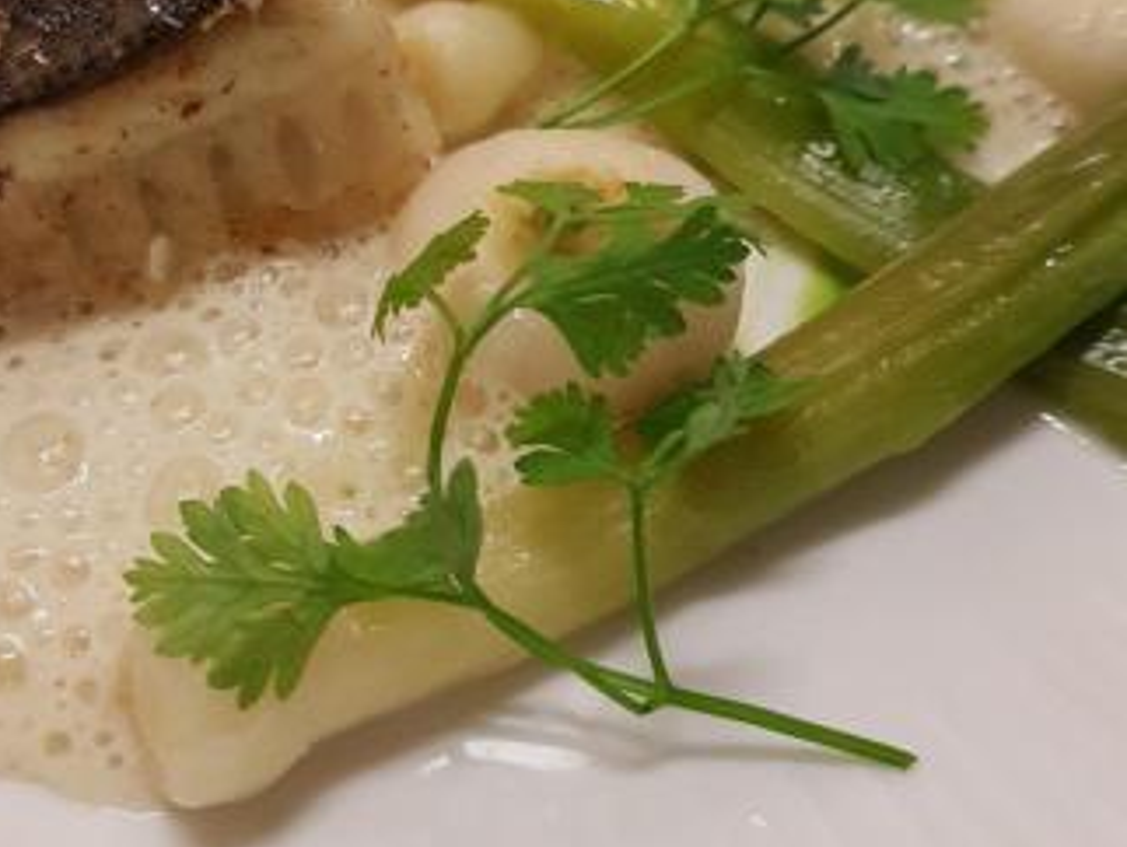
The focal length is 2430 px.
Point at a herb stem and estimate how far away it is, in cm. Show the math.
Pixel: (680, 694)
Endpoints: (467, 600), (908, 768)
Apparent size = sqrt((908 - 467)^2 + (768 - 600)^2) = 472 px
Real size: about 3.6 cm
Distance from the camera = focal length * real size / apparent size = 2430 * 3.6 / 472 = 18.5 cm
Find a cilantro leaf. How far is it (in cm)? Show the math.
Pixel: (292, 575)
Endpoints: (134, 614), (481, 530)
Apparent size = sqrt((481 - 134)^2 + (614 - 530)^2) = 357 px
Real size: about 2.7 cm
Distance from the camera = focal length * real size / apparent size = 2430 * 2.7 / 357 = 18.4 cm
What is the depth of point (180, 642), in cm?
18.0
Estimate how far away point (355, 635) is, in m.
0.189
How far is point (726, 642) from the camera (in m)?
0.197
